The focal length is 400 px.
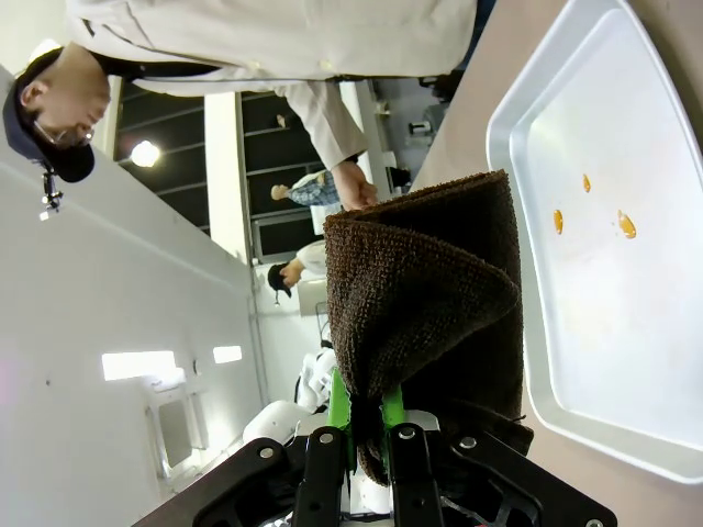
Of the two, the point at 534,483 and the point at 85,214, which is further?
the point at 85,214

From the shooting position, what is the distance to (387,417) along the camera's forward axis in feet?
0.379

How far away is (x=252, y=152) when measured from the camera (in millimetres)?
5733

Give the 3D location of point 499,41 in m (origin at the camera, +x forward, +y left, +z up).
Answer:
(0.409, -0.179, 0.279)

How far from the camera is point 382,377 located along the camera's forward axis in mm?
124

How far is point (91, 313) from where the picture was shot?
2.062 meters

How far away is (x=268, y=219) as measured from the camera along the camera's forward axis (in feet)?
19.380

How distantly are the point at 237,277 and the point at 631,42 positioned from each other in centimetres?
554.7

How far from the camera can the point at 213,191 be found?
537.3 cm

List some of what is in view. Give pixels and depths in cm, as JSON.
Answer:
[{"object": "brown cloth", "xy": [423, 298], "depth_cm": 11.8}]

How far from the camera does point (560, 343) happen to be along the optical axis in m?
0.391

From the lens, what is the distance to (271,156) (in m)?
5.770

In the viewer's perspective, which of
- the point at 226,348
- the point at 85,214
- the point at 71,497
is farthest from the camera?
the point at 226,348

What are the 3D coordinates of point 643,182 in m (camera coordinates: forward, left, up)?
(0.235, -0.214, 0.065)

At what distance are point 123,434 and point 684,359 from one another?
270.2cm

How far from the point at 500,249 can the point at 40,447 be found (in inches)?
83.02

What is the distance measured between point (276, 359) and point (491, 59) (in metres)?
5.917

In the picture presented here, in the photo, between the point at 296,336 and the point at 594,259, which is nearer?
the point at 594,259
